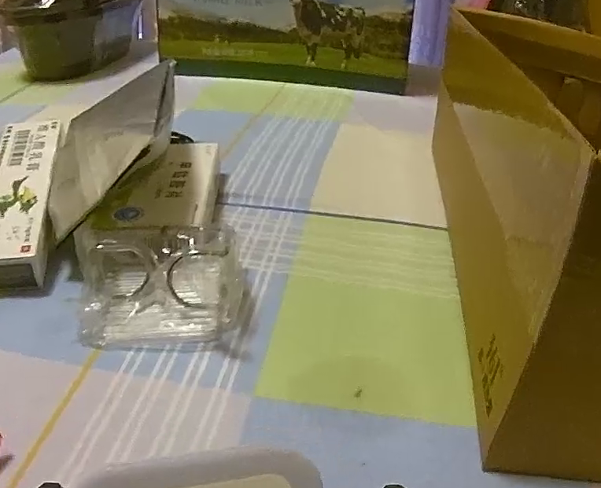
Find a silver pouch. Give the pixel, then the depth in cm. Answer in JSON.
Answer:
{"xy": [113, 146], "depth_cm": 28.8}

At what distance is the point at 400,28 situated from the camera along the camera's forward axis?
58.2cm

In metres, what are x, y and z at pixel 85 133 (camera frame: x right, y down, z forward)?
(-0.118, -0.065, 0.312)

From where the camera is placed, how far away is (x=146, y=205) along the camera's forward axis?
1.070ft

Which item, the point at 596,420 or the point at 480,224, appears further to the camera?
the point at 480,224

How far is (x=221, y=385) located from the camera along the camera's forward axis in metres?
0.241

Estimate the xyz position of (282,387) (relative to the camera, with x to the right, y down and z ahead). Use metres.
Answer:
(-0.007, 0.060, 0.243)

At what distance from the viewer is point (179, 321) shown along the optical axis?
0.873 feet

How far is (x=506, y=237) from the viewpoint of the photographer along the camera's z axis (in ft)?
0.751

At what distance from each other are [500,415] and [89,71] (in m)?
0.605

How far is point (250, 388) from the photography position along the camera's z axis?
240 millimetres

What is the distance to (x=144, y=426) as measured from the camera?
216mm

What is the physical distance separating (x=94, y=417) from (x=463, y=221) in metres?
0.220

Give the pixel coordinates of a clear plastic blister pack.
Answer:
[165,289]

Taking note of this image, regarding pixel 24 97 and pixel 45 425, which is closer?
pixel 45 425

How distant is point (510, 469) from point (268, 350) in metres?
0.118

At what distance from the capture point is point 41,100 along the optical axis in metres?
0.567

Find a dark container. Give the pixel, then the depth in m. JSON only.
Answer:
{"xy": [67, 6], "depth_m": 0.568}

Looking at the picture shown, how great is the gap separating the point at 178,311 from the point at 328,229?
127 mm

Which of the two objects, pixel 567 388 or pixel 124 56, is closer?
pixel 567 388
